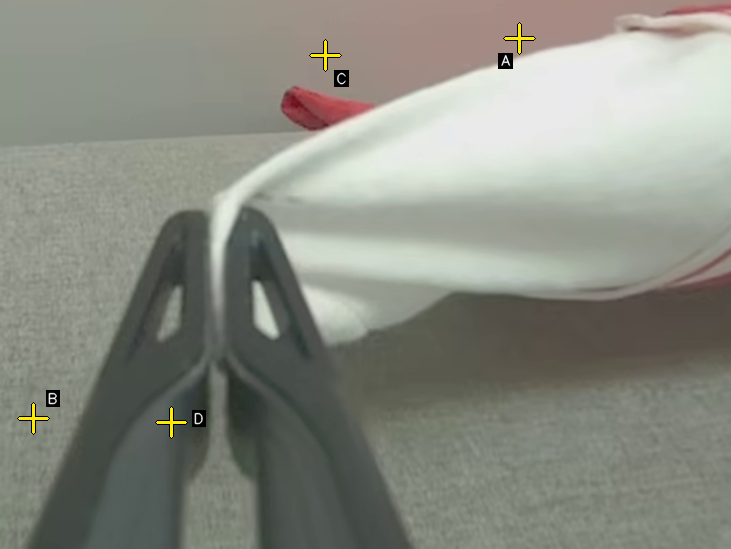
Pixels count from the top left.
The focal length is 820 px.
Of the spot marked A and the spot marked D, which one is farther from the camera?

The spot marked A.

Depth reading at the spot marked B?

7.0in.

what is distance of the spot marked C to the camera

19.9in.

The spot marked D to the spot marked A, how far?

19.7in.

